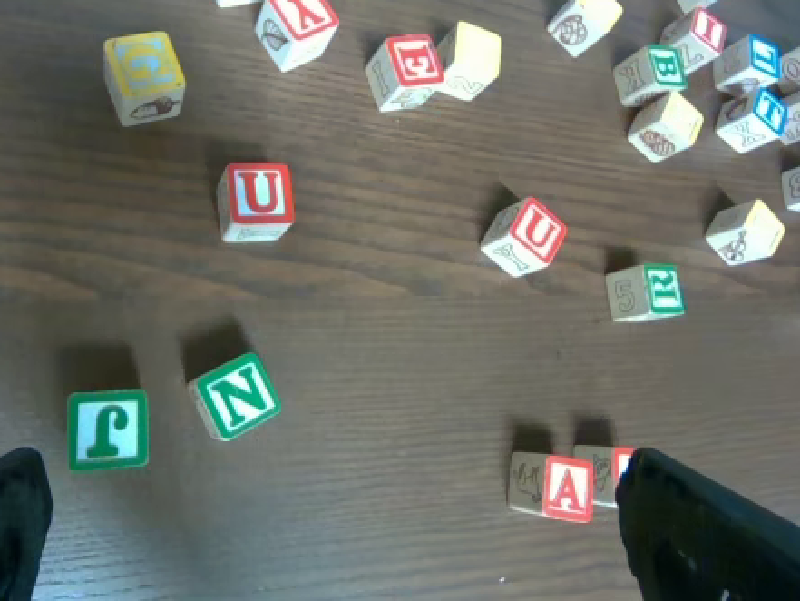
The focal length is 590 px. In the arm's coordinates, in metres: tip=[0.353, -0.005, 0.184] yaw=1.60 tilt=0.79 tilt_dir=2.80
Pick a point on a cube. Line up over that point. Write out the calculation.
Cube: pixel (140, 64)
Where the gripper would land: (183, 454)
Offset right in the image ≈ -0.036 m
Offset up in the image ≈ 0.173 m
Image right, in the arm's axes = (cos(yaw), sin(yaw)) = (cos(1.60), sin(1.60)) = (-0.029, 1.000)
Image up, in the arm's axes = (-sin(yaw), cos(yaw)) = (-1.000, -0.029)
Move = offset right * image right + offset up * image up = -0.036 * (-0.029, 1.000) + 0.173 * (-1.000, -0.029) = (-0.172, -0.041) m
Target = tip + move = (0.353, -0.005) + (-0.172, -0.041) = (0.181, -0.046) m
Distance to move = sqrt((-0.172)^2 + (-0.041)^2) = 0.177 m
Already lined up (within 0.02 m)? 0.177 >= 0.02, so no
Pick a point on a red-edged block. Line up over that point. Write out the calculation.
Red-edged block: pixel (568, 483)
Where the gripper would land: (183, 454)
Offset right in the image ≈ 0.190 m
Offset up in the image ≈ -0.015 m
Image right, in the arm's axes = (cos(yaw), sin(yaw)) = (cos(1.60), sin(1.60)) = (-0.029, 1.000)
Image up, in the arm's axes = (-sin(yaw), cos(yaw)) = (-1.000, -0.029)
Move = offset right * image right + offset up * image up = 0.190 * (-0.029, 1.000) + (-0.015) * (-1.000, -0.029) = (0.009, 0.190) m
Target = tip + move = (0.353, -0.005) + (0.009, 0.190) = (0.362, 0.185) m
Distance to move = sqrt(0.009^2 + 0.190^2) = 0.190 m
Already lined up (within 0.02 m)? 0.190 >= 0.02, so no
